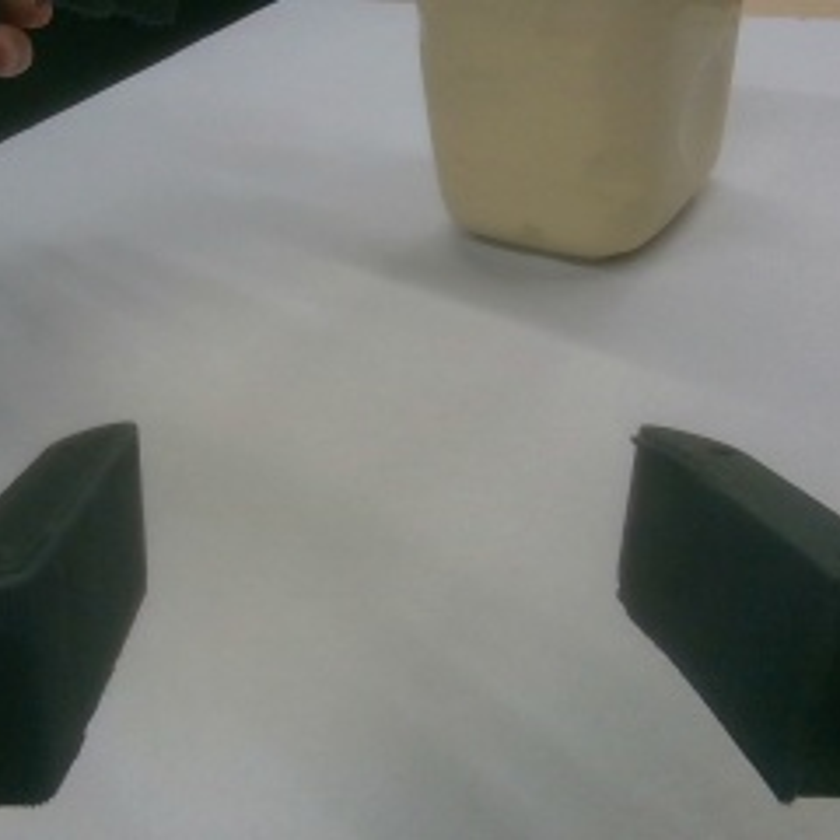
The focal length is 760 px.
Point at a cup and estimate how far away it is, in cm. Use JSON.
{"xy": [579, 113], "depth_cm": 22.6}
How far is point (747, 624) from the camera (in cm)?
7.7
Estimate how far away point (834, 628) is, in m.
0.066
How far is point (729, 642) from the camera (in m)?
0.079
